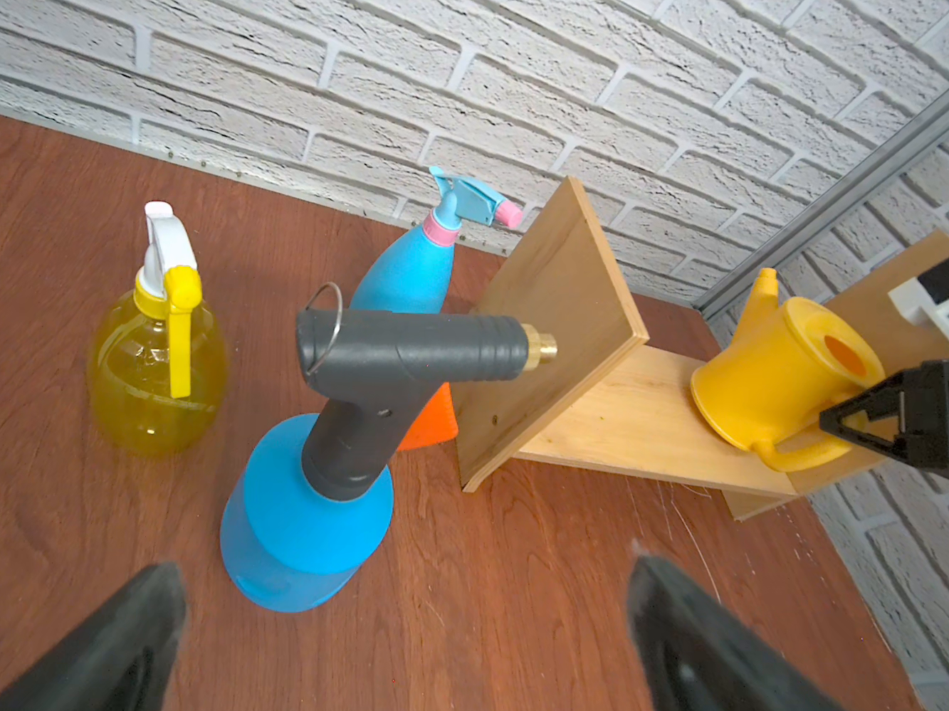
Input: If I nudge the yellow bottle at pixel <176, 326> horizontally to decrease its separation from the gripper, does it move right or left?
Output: right
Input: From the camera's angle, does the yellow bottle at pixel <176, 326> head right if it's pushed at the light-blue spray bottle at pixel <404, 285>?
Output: yes
